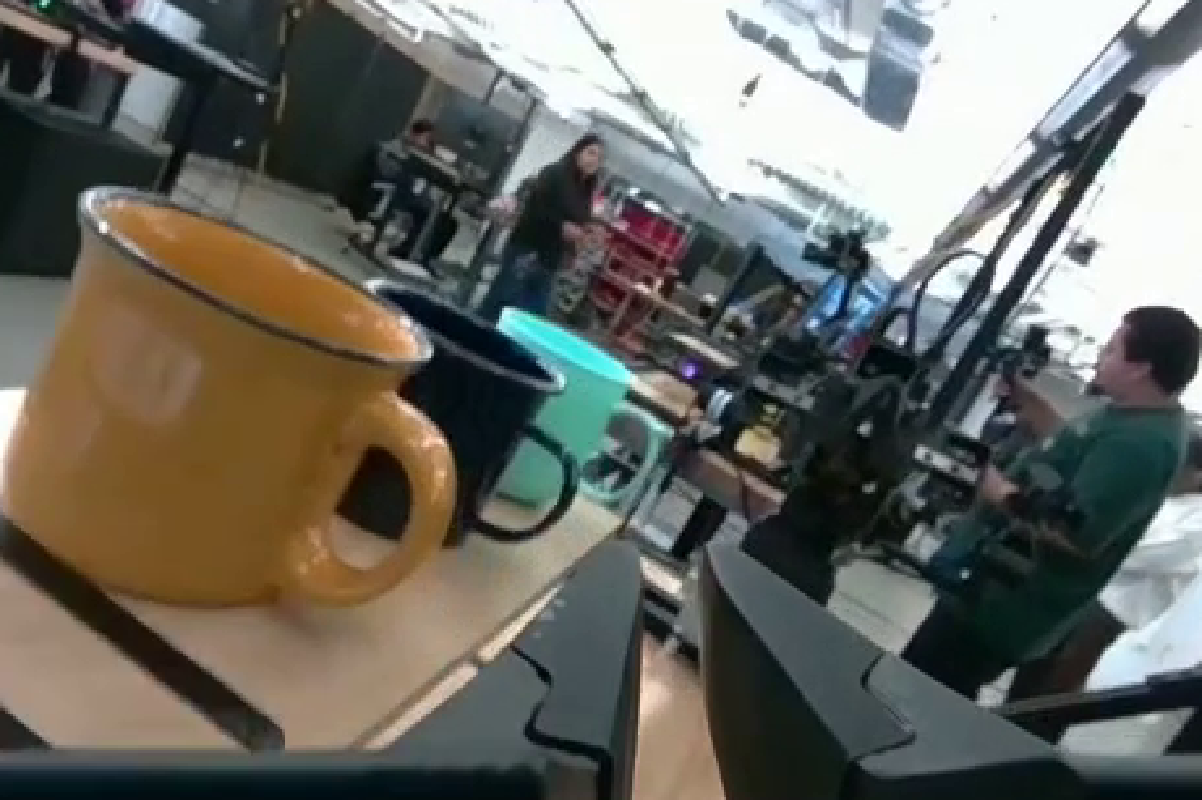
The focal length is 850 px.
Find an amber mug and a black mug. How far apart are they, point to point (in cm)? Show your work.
Amber mug: at (212, 403), depth ≈ 23.2 cm
Black mug: at (484, 383), depth ≈ 35.1 cm
Offset in the image plane ≈ 6.0 cm
Depth offset = 35.1 − 23.2 = 11.9 cm
Straight-line distance = √(offset in the image plane² + depth offset²) = √(6.0² + 11.9²) = 13.3 cm
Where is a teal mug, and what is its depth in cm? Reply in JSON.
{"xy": [573, 416], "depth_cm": 47.9}
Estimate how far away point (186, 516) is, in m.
0.24
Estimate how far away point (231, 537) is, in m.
0.25
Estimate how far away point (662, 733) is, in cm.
65.3
